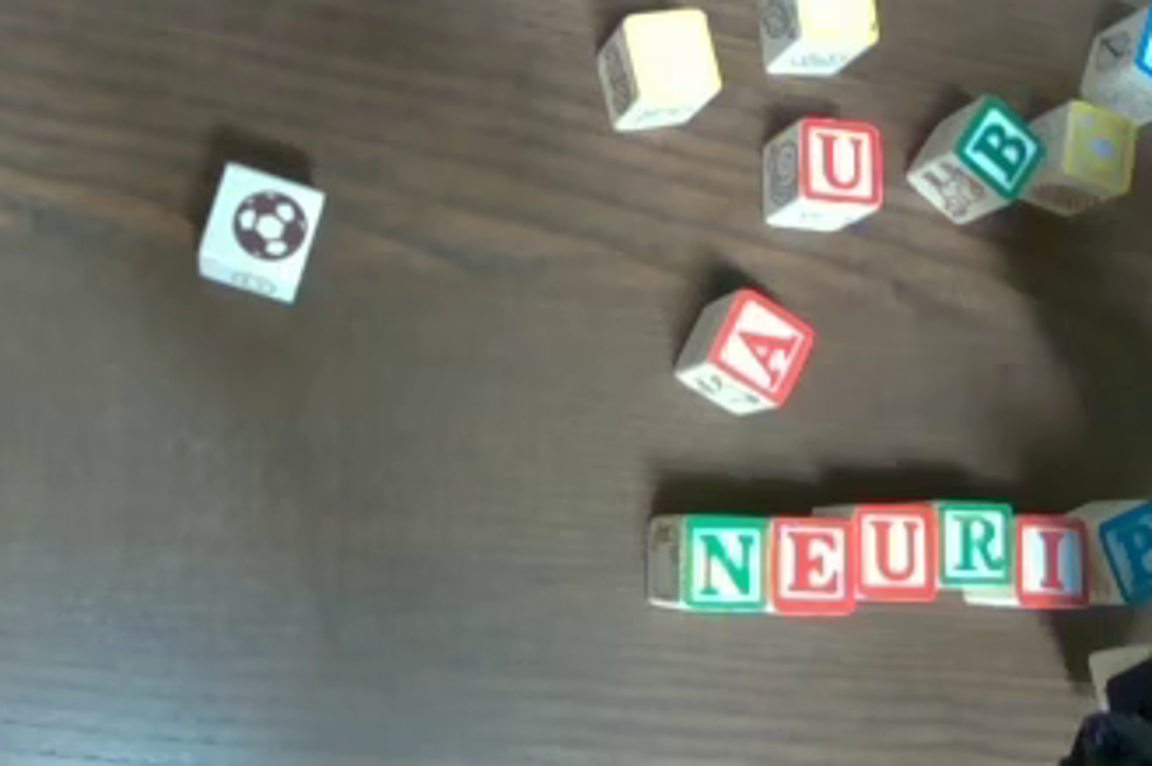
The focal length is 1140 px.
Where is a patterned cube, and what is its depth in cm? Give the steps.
Location: (828, 152)
Edge pixels: (765, 174), (880, 174)
Size in pixels = 880 - 765 = 115 px
Real size ≈ 3.9 cm
Distance from the camera = focal length · real size / size in pixels = 1140 · 3.9 / 115 = 38.7 cm
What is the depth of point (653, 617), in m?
0.380
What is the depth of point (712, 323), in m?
0.375
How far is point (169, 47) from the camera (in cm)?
36.6
